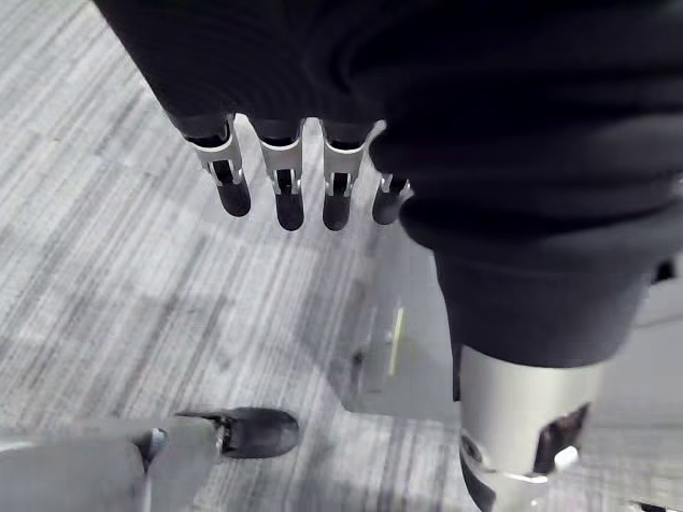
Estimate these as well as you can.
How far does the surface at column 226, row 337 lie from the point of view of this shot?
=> The depth is 49.5 cm.
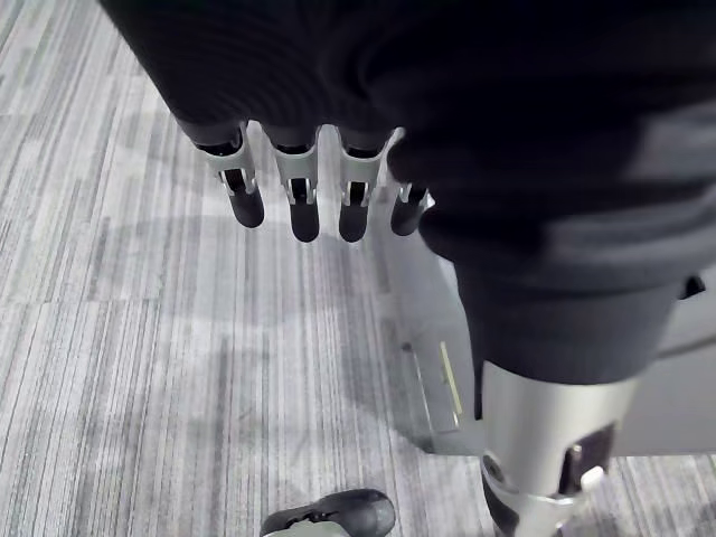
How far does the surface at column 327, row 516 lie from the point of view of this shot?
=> The depth is 45.2 cm.
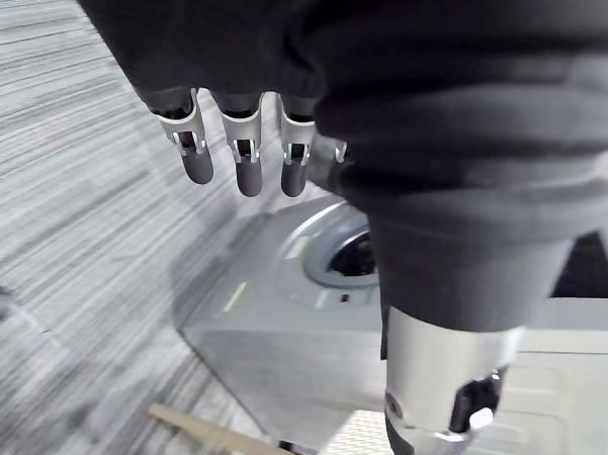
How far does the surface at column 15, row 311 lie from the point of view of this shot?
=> The depth is 49.4 cm.
